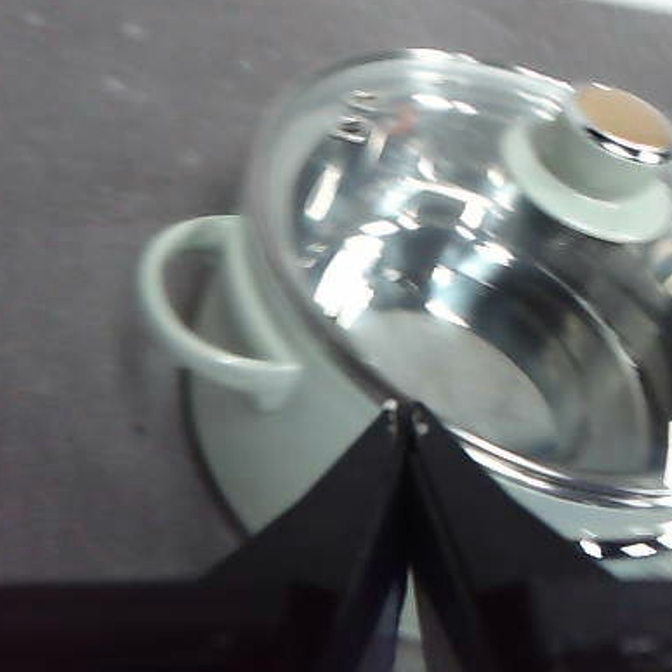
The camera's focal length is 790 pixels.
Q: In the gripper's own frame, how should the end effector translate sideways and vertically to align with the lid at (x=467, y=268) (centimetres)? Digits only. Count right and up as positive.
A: [3.4, -7.6]
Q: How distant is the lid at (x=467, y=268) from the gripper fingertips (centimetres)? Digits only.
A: 29.5
